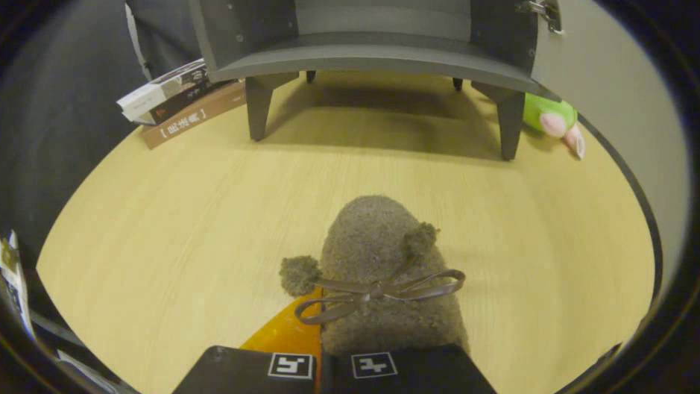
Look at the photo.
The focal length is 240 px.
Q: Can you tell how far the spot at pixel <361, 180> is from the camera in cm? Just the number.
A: 23.9
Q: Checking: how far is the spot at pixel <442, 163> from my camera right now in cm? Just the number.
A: 25.8
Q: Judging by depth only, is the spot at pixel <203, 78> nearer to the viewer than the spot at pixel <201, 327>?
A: No.
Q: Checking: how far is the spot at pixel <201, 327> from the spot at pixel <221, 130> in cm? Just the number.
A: 32.9
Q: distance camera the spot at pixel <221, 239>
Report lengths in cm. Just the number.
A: 18.7
